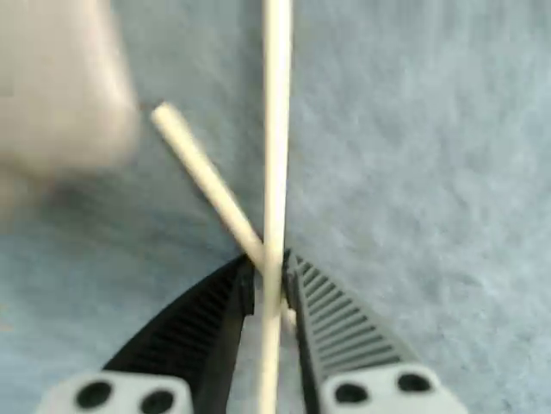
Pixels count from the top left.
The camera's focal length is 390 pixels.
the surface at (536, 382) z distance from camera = 14.3cm
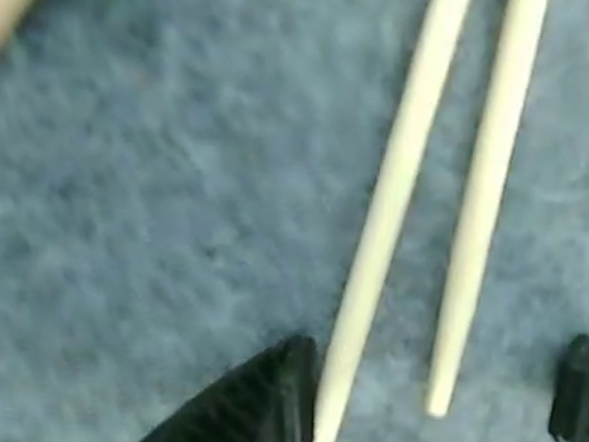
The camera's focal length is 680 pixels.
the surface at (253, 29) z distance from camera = 12.6cm
